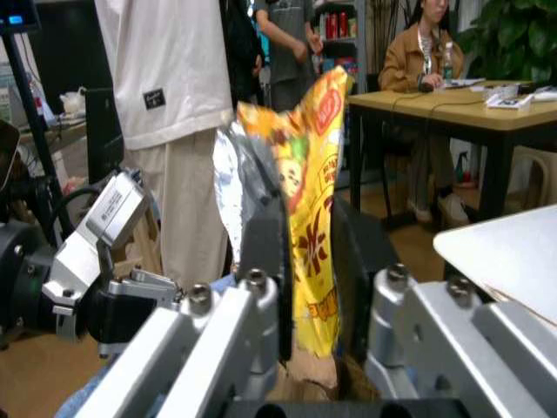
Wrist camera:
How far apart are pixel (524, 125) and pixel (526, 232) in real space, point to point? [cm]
74 cm
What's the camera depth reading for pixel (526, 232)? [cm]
31 cm
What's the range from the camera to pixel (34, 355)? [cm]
151 cm
